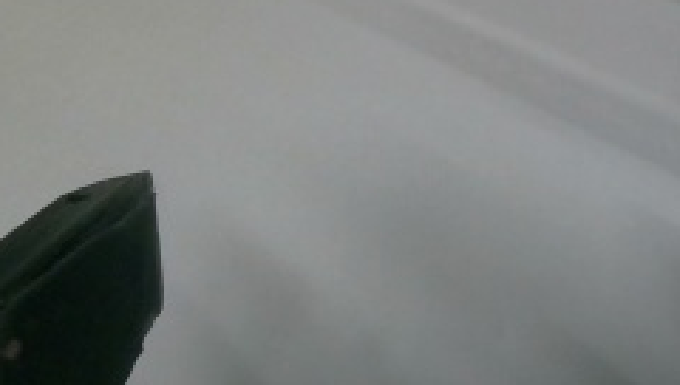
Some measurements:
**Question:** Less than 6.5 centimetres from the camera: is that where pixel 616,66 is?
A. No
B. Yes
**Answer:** A.

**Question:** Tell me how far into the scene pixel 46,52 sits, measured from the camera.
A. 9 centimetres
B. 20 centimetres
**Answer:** B.

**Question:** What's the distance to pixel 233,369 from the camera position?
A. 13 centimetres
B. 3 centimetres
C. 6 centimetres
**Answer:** A.

